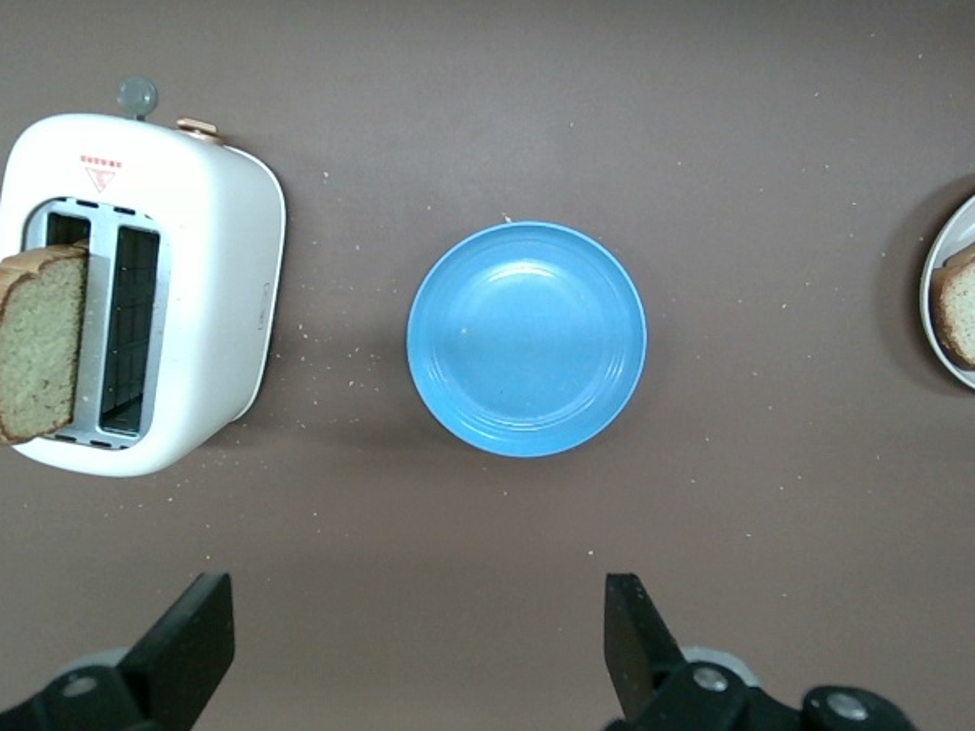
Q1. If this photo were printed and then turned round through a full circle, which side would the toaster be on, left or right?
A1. Left.

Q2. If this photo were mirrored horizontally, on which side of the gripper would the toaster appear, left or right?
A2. Right.

